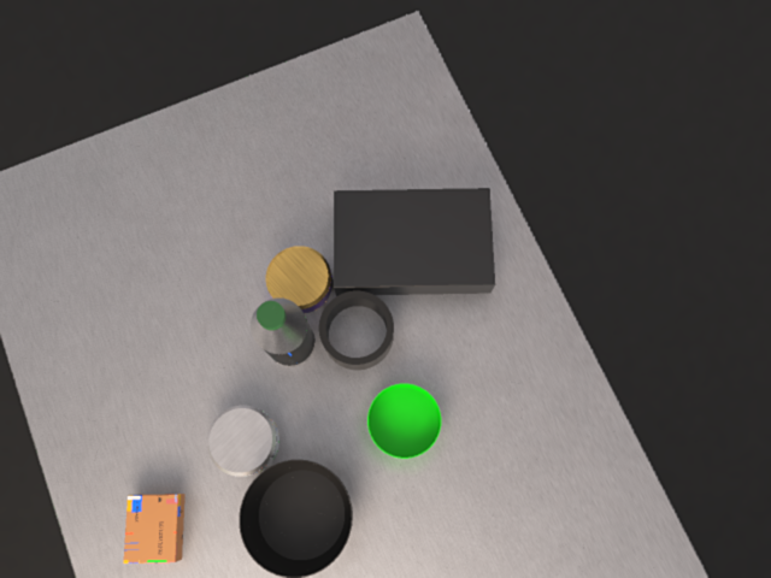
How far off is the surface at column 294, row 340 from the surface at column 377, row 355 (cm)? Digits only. 12
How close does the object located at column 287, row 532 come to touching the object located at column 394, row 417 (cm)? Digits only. 6
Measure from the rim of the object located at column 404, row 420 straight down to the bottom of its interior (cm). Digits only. 3
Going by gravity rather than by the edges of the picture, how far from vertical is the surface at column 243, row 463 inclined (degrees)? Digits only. 90
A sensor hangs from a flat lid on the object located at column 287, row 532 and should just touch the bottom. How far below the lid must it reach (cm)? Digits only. 6
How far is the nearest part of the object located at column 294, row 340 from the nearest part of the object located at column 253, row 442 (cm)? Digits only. 6
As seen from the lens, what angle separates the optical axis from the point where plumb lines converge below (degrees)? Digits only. 14
